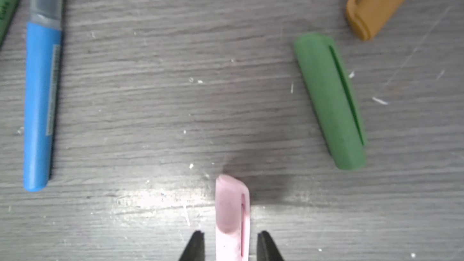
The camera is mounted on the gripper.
Prompt: Distance and direction, both horizontal and vertical, from the gripper's aim to the green cap at (323, 70) (cm)?
Response: 3.6cm right, then 6.5cm up.

Prompt: how far is the green cap at (323, 70) in front of gripper along the direction its pointing
Answer in cm.
Response: Around 2.4cm.

Prompt: What is the separation between the fingertips and the pink cap at (229, 238) (cm)?
Response: Around 0.3cm.

